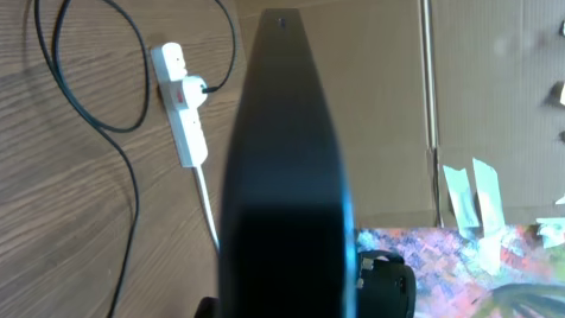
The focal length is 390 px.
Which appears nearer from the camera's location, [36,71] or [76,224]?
[36,71]

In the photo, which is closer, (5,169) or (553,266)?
(5,169)

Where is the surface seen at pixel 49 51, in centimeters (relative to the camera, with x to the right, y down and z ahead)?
(-25.8, -11.9, 42.4)

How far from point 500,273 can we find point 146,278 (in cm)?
91.2

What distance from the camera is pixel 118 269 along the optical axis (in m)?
0.50

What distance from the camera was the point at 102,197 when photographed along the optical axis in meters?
0.49

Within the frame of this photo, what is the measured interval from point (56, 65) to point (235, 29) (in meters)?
0.56

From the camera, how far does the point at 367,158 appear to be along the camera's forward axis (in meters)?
1.00

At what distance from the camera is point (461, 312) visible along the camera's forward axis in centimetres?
108.3

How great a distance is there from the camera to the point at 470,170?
37.15 inches

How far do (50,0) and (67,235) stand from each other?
10.43 inches

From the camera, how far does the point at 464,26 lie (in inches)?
33.02

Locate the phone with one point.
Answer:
(285,173)

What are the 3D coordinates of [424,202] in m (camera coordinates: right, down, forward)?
(0.368, 0.112, 1.000)

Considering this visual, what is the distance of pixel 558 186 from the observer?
90.6 centimetres

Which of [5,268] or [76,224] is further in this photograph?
[76,224]

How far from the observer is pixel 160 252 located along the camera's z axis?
0.59 metres

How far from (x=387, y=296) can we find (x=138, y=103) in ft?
1.44

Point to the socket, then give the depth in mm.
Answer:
(181, 102), 603 mm
